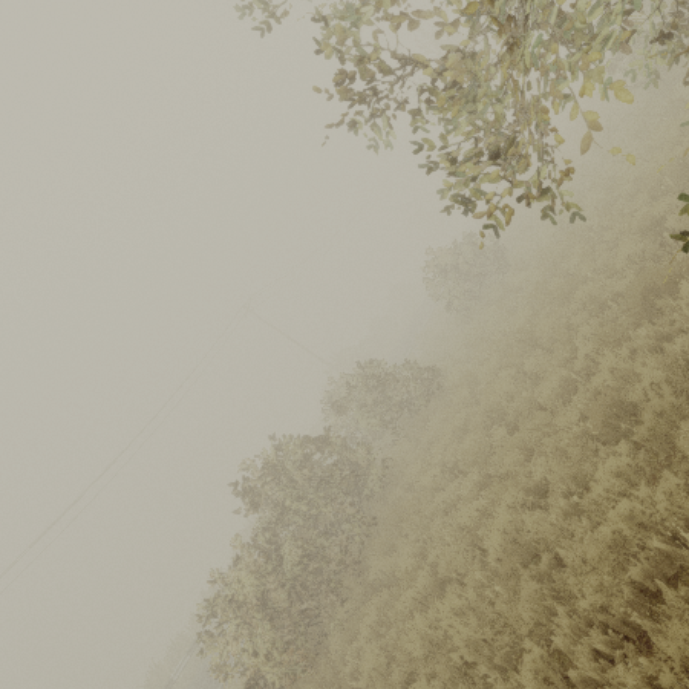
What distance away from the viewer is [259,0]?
5.35 m

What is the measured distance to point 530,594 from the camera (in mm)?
4925

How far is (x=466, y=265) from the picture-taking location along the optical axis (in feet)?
56.8

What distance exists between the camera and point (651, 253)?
26.2 feet

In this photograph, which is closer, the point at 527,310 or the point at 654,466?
the point at 654,466

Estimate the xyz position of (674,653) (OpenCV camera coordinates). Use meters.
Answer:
(2.24, 2.09, 3.10)

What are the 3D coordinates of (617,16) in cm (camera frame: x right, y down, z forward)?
(187, -223, 318)

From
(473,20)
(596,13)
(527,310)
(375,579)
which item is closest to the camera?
(596,13)

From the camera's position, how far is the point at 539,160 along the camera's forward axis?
5.42 metres

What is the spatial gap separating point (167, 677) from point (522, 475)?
24.1 meters

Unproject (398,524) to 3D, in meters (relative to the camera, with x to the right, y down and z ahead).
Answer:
(1.13, 3.61, 9.74)

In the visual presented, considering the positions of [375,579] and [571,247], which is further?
[571,247]

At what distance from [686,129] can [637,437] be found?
8359 millimetres

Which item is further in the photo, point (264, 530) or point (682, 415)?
point (264, 530)

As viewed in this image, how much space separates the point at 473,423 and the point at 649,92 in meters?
12.2

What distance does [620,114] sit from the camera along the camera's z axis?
53.6 feet

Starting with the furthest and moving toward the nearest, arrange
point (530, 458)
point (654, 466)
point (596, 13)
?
point (530, 458) > point (654, 466) > point (596, 13)

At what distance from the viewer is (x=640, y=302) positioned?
6.73 m

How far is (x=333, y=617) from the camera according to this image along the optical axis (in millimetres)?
10222

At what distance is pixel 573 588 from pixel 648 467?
1.60 m

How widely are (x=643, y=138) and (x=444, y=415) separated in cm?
935

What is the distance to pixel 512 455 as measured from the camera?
743cm
